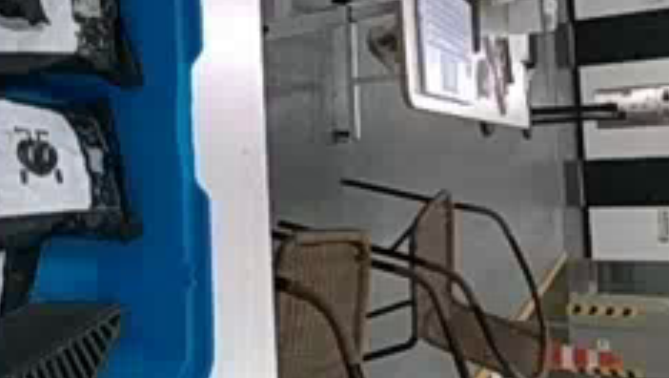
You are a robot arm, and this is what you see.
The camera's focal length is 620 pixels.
Query: how far apart pixel 504,347 and pixel 341,204
I need it in feet. Return JSON.
Result: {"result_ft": 2.6}
Query: Quick one: the package located at 32,161 nearer the lens than pixel 387,178? Return JSON.
Result: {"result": true}
Query: Pixel 181,158 further away than pixel 661,319? Return JSON.
Result: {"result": false}
Query: Judge whether pixel 341,204 lies more than 19 feet away from the camera. Return JSON.
Result: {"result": false}
Query: What's the extra depth of pixel 644,241 beyond pixel 504,347 in feet? Return JSON.
Result: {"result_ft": 18.6}
Query: depth of pixel 161,12
I need it in feet. Return JSON.
Result: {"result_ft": 1.2}
Query: How distant is the package located at 32,161 from pixel 661,319 in feet? Return JSON.
Result: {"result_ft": 21.8}
